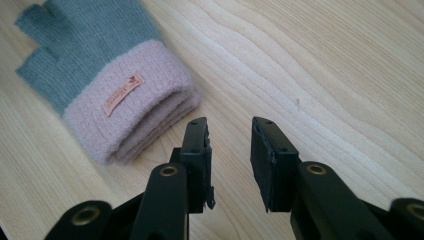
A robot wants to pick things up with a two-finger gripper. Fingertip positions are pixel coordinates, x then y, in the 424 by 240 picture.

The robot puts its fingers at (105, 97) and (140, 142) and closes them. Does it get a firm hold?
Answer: No

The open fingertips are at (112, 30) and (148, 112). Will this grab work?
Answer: No

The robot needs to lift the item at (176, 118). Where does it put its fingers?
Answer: [[91, 77], [157, 167]]

